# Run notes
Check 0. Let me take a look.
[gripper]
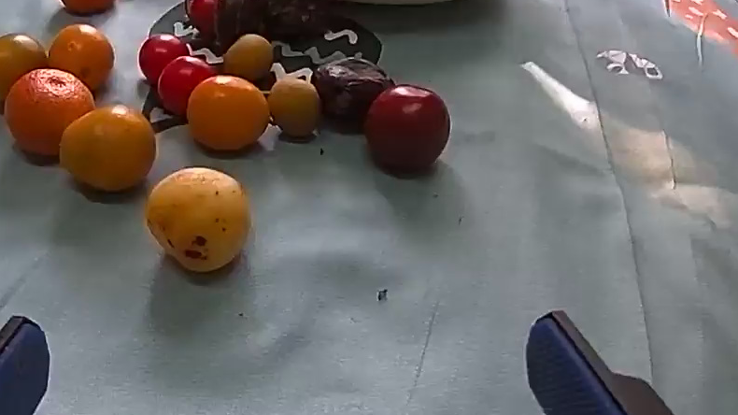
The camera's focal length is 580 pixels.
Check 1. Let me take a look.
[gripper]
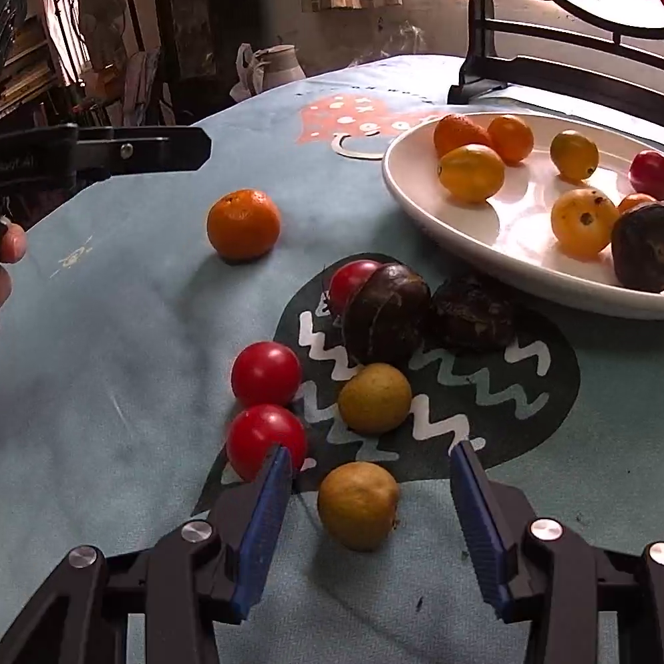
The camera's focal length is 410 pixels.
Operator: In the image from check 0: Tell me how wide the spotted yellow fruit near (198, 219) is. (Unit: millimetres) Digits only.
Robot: 39
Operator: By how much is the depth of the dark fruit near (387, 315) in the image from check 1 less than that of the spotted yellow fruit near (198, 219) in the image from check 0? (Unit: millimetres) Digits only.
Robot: 43
